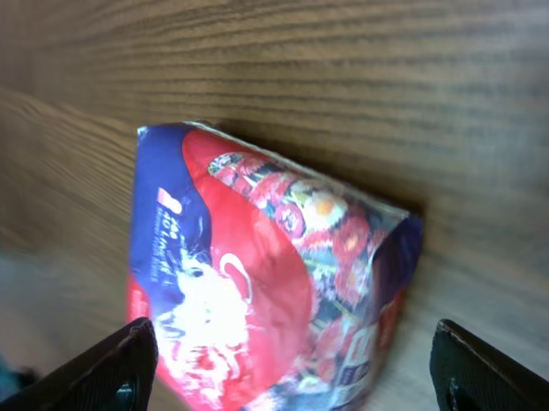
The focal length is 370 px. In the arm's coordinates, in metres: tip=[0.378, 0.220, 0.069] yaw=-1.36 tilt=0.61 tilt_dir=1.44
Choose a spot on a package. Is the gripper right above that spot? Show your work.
Package: pixel (273, 256)
Where the gripper would land: (335, 301)
Error right in the picture ~ -0.021 m
Error up in the picture ~ 0.012 m
Picture right, in the arm's axes = (cos(yaw), sin(yaw)) = (cos(-1.36), sin(-1.36)) = (0.209, -0.978)
Picture up, in the arm's axes = (-sin(yaw), cos(yaw)) = (0.978, 0.209)
Move = error right * picture right + error up * picture up = -0.021 * (0.209, -0.978) + 0.012 * (0.978, 0.209) = (0.007, 0.023) m
Target = tip + move = (0.378, 0.220) + (0.007, 0.023) = (0.385, 0.243) m
Distance to move = sqrt(0.007**2 + 0.023**2) = 0.024 m
Lined up (within 0.02 m)? 0.024 >= 0.02, so no
